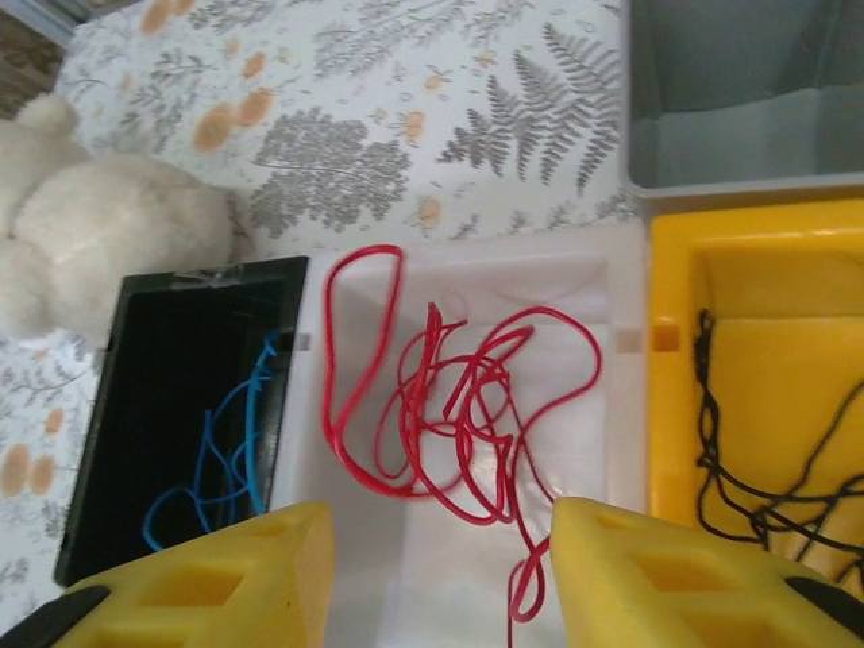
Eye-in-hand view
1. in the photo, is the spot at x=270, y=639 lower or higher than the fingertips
lower
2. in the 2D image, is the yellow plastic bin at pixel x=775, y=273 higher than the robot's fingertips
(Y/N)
Y
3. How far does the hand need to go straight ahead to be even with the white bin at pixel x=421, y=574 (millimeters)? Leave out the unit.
93
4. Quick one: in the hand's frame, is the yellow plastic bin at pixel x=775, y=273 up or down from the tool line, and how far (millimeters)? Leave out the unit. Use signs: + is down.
-23
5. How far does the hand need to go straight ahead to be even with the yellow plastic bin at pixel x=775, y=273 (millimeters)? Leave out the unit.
67
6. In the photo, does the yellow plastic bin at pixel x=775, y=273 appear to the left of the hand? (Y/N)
N
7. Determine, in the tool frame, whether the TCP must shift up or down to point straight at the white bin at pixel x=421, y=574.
down
